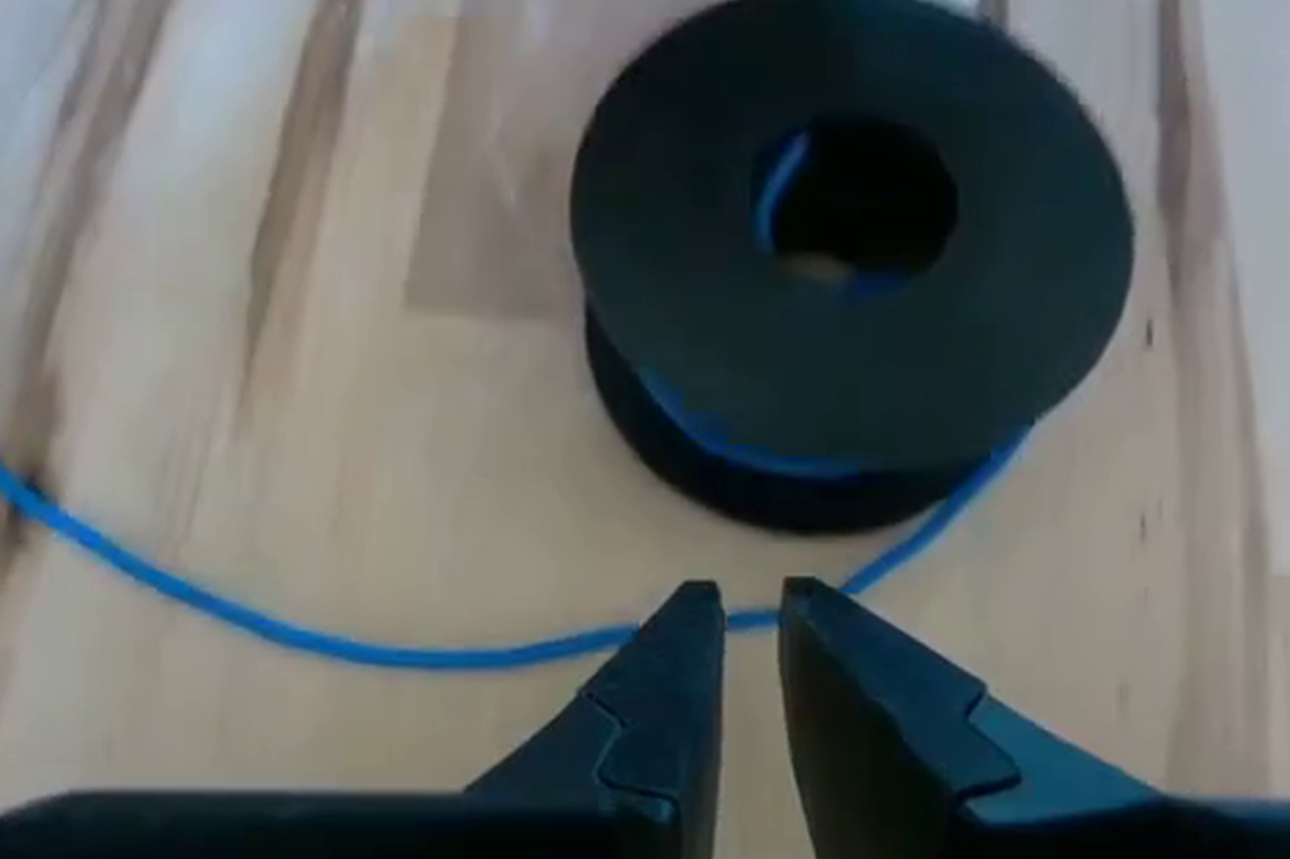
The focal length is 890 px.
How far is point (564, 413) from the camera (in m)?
0.132
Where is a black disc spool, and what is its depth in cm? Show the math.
Location: (953, 209)
Opposite edges: (662, 39), (996, 446)
Size in pixels = √((996 − 662)² + (446 − 39)²) = 527 px
Real size ≈ 6.2 cm
Distance from the camera = focal length × real size ÷ size in pixels = 890 × 6.2 ÷ 527 = 10.5 cm
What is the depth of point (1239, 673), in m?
0.121
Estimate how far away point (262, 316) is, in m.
0.136
